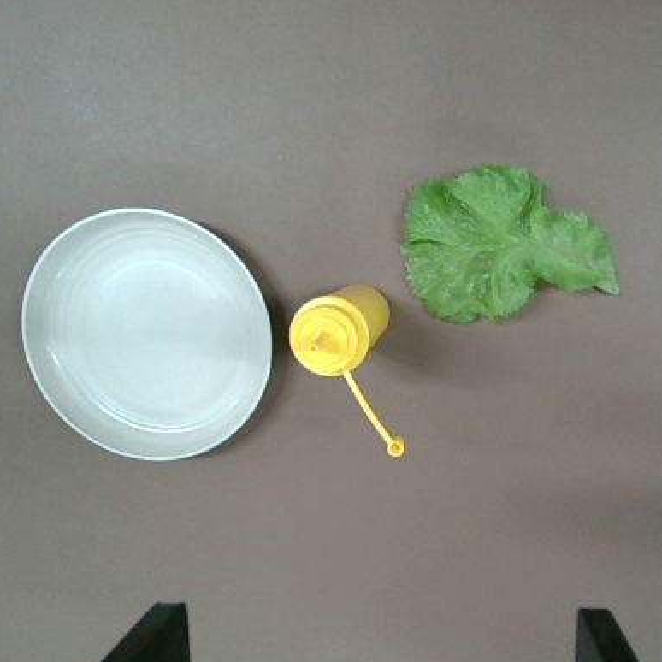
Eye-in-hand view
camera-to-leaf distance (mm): 496
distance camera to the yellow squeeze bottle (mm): 377
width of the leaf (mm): 142
